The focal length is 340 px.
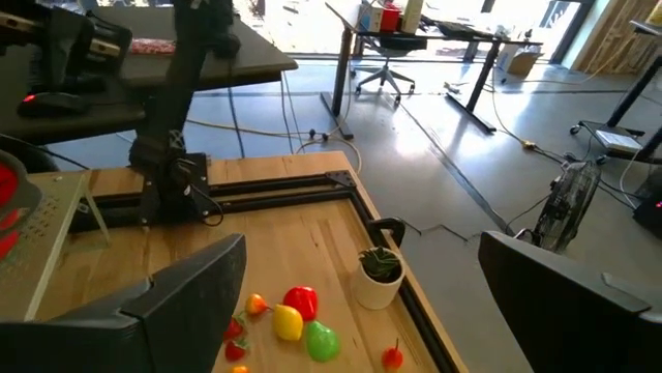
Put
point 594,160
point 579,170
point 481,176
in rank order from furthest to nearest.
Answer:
point 594,160, point 481,176, point 579,170

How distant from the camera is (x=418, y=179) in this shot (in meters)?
2.346

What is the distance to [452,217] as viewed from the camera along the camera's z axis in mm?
2075

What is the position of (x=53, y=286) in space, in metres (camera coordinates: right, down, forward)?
(-0.440, 0.154, 0.514)

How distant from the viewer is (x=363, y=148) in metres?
2.545

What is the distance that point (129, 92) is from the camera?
85.8cm

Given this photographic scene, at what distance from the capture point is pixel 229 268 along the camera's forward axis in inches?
3.60

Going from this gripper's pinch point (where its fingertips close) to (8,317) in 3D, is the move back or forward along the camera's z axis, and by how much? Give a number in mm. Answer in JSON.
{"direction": "forward", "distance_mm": 221}

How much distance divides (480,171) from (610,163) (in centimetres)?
133.3

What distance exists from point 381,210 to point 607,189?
189.1 cm

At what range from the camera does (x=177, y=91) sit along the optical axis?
0.561 m

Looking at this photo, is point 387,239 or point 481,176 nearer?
point 387,239

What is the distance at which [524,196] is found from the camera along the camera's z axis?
7.703 feet

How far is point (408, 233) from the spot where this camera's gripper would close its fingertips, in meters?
1.870

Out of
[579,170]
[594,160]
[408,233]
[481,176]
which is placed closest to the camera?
[579,170]

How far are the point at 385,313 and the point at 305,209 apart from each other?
0.900 ft

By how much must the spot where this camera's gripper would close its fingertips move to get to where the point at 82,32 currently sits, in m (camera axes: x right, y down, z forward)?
(-0.226, -0.149, 0.171)

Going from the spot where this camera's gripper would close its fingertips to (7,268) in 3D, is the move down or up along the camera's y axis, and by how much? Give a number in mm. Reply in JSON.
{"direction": "down", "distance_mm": 72}

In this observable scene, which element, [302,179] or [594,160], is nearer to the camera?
[302,179]

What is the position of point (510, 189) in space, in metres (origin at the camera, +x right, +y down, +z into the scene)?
(1.241, 0.015, 2.392)

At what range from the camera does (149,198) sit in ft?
2.114

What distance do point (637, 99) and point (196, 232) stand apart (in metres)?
5.011

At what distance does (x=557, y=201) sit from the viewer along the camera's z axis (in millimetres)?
1654

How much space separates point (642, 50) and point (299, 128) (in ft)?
17.279

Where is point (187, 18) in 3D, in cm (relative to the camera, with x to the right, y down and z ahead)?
(-23.7, -26.7, 52.7)

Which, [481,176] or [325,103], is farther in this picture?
[325,103]

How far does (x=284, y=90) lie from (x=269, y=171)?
2.479 metres
